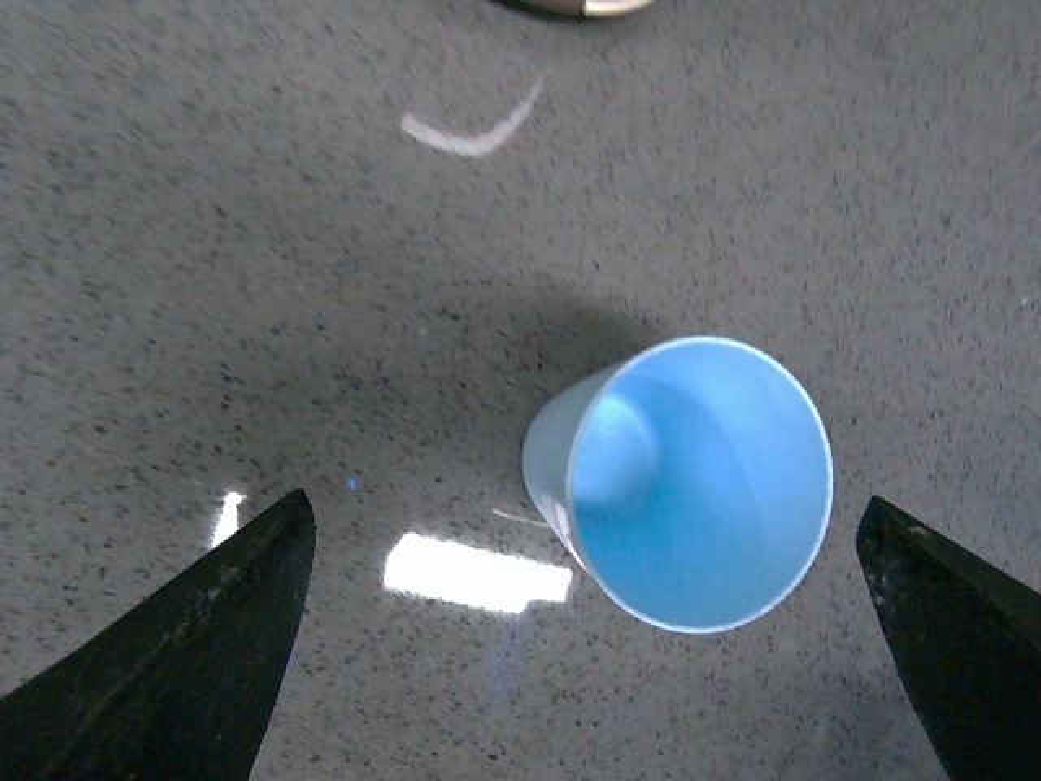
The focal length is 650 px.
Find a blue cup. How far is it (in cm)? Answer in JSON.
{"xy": [677, 467], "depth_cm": 23.9}
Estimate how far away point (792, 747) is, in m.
0.27
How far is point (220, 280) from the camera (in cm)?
21.4
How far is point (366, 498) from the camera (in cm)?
22.7
